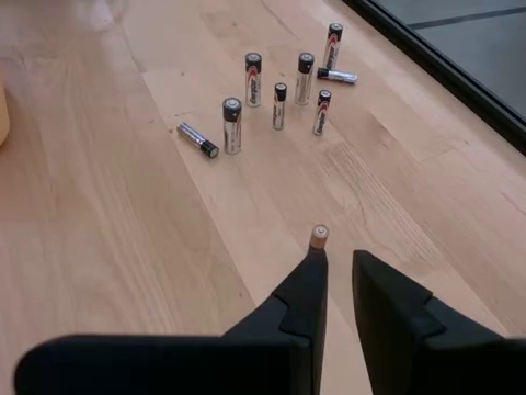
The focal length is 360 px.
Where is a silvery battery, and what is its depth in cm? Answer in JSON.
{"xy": [334, 33], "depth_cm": 35.8}
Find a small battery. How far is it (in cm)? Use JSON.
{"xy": [230, 104], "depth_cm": 26.4}
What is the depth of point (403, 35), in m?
0.44
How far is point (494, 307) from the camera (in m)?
0.24
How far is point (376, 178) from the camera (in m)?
0.30
